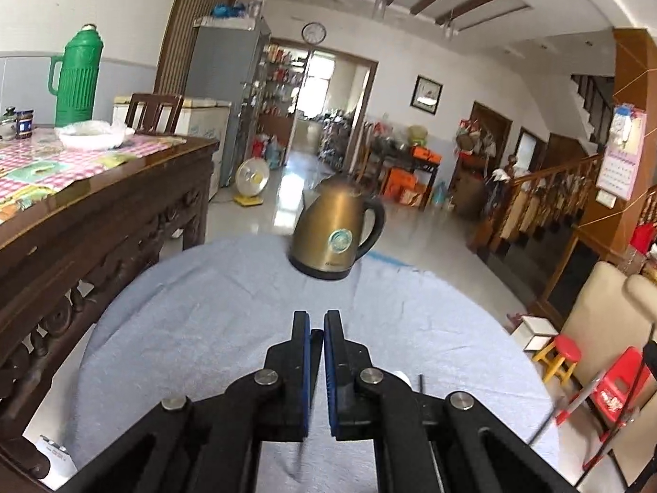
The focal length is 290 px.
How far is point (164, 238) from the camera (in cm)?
64.7
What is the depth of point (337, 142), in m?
4.673
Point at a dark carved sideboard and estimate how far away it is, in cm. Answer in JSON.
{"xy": [61, 292], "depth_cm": 27.6}
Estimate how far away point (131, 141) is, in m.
0.601
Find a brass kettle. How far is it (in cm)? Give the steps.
Pixel: (326, 246)
Edge pixels: (304, 273), (357, 189)
Span in pixels = sqrt((357 - 304)^2 + (273 - 189)^2) = 99 px
Actual span: about 21.9 cm
Depth = focal length * actual span / span in pixels = 290 * 21.9 / 99 = 64.2 cm
